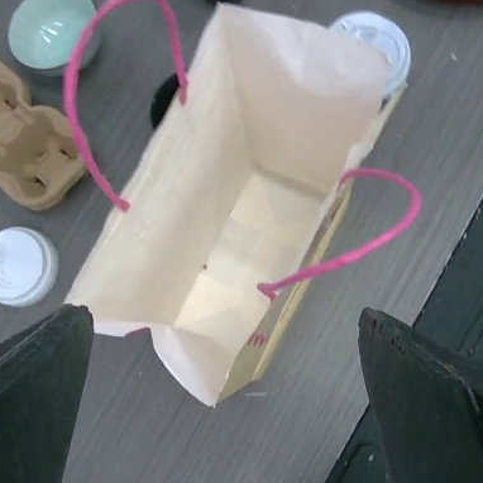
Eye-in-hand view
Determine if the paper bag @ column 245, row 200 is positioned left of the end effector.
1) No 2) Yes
1
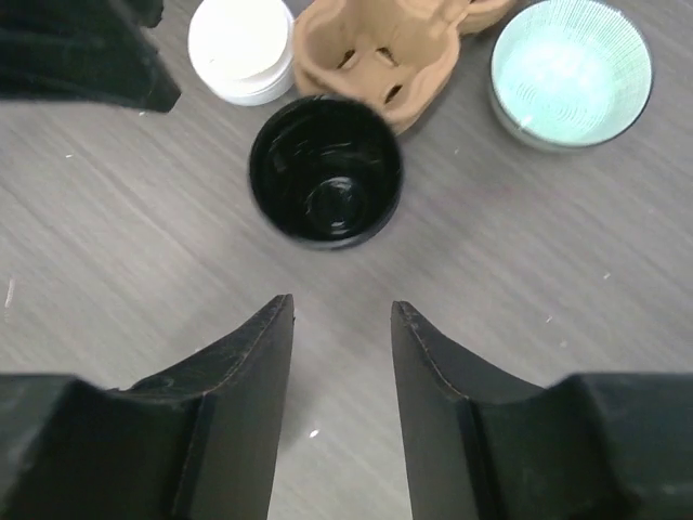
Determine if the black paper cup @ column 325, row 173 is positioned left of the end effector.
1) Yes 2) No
1
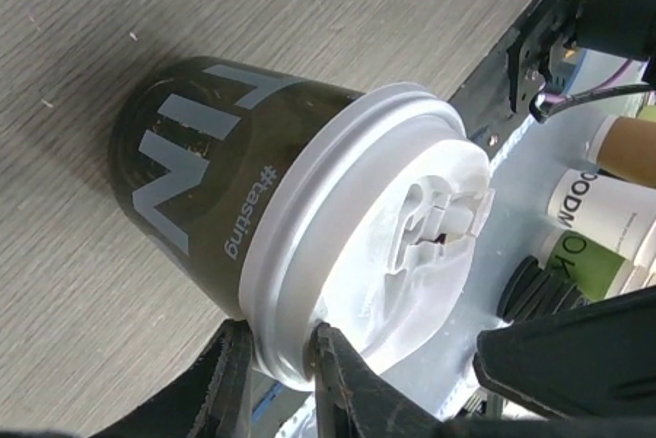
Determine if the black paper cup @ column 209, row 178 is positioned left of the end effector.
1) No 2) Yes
2
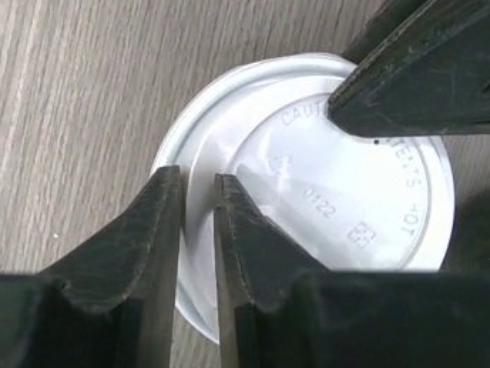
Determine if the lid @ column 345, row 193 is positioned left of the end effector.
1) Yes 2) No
2
